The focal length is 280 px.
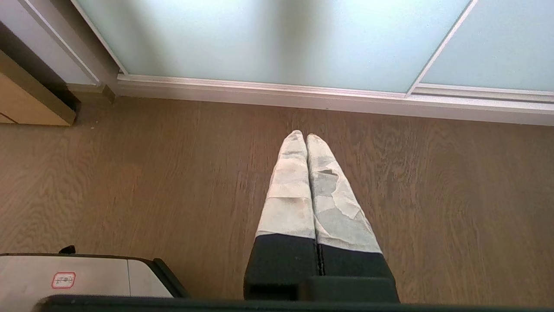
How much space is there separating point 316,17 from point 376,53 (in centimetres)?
18.0

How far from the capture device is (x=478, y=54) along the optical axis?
0.64 meters

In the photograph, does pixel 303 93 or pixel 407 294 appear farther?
pixel 303 93

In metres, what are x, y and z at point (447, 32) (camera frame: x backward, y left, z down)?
(-0.594, -0.365, -0.264)

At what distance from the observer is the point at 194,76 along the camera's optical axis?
2.600ft

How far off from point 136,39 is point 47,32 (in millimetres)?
186

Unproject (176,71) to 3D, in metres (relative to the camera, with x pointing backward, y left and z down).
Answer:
(-0.771, 0.286, -0.234)

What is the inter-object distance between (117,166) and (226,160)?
30.2 centimetres

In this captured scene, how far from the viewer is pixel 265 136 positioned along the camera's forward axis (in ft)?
2.68

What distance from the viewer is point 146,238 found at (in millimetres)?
693

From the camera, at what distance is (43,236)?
2.251ft

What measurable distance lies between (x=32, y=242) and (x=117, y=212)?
207 millimetres

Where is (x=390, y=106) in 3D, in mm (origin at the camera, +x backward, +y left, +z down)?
(-826, -333, -146)

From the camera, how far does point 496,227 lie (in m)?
0.74

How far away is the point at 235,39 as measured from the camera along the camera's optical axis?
65.2 centimetres

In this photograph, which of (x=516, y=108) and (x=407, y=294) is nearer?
(x=407, y=294)

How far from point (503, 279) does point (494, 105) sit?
1.550 ft

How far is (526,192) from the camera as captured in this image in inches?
30.86

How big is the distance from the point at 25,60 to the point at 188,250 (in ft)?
2.08

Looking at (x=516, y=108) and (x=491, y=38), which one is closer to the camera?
(x=491, y=38)

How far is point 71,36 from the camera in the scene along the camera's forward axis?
2.119ft
